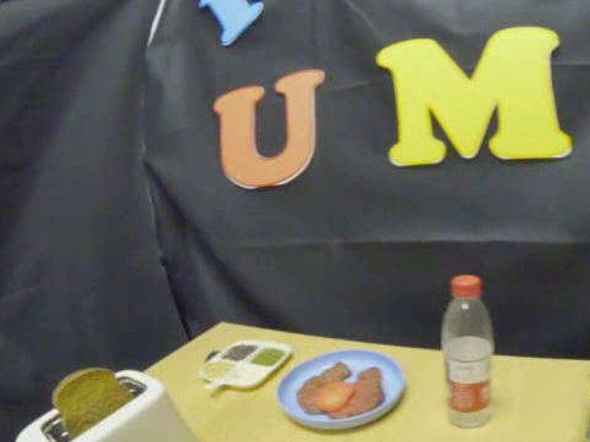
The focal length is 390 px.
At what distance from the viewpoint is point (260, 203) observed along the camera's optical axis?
986 millimetres

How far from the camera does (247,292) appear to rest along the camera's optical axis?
3.456ft

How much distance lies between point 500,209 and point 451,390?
41.8cm

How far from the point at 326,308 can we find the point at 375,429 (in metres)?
0.47

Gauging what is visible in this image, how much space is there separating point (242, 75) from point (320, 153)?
14.45 inches

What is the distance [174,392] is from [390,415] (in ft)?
1.42

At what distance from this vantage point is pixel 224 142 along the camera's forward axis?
102.9cm

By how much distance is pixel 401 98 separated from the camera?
762 millimetres

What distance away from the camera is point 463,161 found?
702 millimetres

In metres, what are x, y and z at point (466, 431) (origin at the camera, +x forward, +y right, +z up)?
(0.400, 0.204, -0.310)

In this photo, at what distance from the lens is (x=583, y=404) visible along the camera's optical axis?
0.37 meters

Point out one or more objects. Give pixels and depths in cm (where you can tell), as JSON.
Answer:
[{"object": "small divided dish", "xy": [244, 364], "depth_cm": 71.9}, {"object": "clear water bottle", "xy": [468, 354]}, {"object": "blue plate", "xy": [292, 396], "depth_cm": 57.4}]

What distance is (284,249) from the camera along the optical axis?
3.168 ft

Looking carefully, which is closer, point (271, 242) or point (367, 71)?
point (367, 71)

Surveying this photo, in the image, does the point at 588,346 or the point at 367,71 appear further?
the point at 367,71

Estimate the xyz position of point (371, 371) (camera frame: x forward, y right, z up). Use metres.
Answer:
(0.588, 0.116, -0.280)

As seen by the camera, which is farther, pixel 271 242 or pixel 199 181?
pixel 199 181

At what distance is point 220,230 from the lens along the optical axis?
105.8 centimetres
